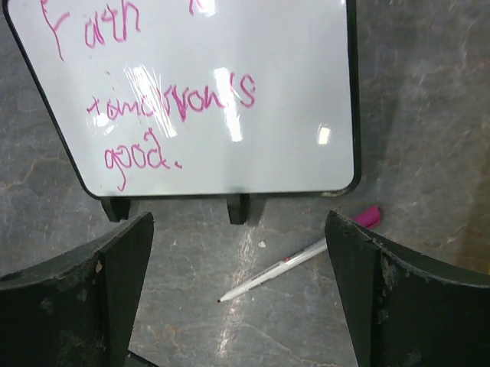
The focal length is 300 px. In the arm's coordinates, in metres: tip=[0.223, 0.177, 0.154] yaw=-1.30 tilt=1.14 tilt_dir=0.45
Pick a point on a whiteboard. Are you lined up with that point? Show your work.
Whiteboard: at (174, 97)
Spot straight below the gripper: (296, 235)
Error right in the image ≈ -0.083 m
Error up in the image ≈ 0.115 m
Image right, in the arm's axes = (cos(yaw), sin(yaw)) = (cos(-1.30), sin(-1.30)) = (0.267, -0.964)
Image up, in the arm's axes = (-sin(yaw), cos(yaw)) = (0.964, 0.267)
Move = error right × image right + error up × image up = -0.083 × (0.267, -0.964) + 0.115 × (0.964, 0.267) = (0.089, 0.111) m
Goal = tip + move = (0.223, 0.177) + (0.089, 0.111) = (0.312, 0.288) m
Distance to move = √(0.089² + 0.111²) = 0.142 m
Lined up (within 0.02 m)? 0.142 ≥ 0.02, so no
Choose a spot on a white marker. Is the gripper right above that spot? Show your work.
White marker: at (303, 255)
Spot straight below the gripper: (296, 235)
Error right in the image ≈ 0.006 m
Error up in the image ≈ -0.018 m
Image right, in the arm's axes = (cos(yaw), sin(yaw)) = (cos(-1.30), sin(-1.30)) = (0.267, -0.964)
Image up, in the arm's axes = (-sin(yaw), cos(yaw)) = (0.964, 0.267)
Move = error right × image right + error up × image up = 0.006 × (0.267, -0.964) + (-0.018) × (0.964, 0.267) = (-0.016, -0.011) m
Goal = tip + move = (0.223, 0.177) + (-0.016, -0.011) = (0.207, 0.166) m
Distance to move = √((-0.016)² + (-0.011)²) = 0.019 m
Lined up (within 0.02 m)? 0.019 < 0.02, so yes
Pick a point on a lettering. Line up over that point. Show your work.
Lettering: at (123, 158)
Spot straight below the gripper: (296, 235)
Error right in the image ≈ -0.162 m
Error up in the image ≈ 0.079 m
Image right, in the arm's axes = (cos(yaw), sin(yaw)) = (cos(-1.30), sin(-1.30)) = (0.267, -0.964)
Image up, in the arm's axes = (-sin(yaw), cos(yaw)) = (0.964, 0.267)
Move = error right × image right + error up × image up = -0.162 × (0.267, -0.964) + 0.079 × (0.964, 0.267) = (0.033, 0.177) m
Goal = tip + move = (0.223, 0.177) + (0.033, 0.177) = (0.256, 0.354) m
Distance to move = √(0.033² + 0.177²) = 0.180 m
Lined up before moving (within 0.02 m)? 0.180 ≥ 0.02, so no
